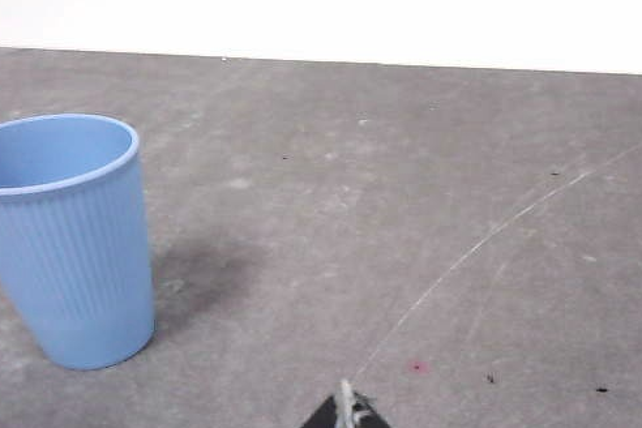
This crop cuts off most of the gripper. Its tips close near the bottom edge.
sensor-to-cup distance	9.5 in
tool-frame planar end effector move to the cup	4.6 in left, 0.3 in up
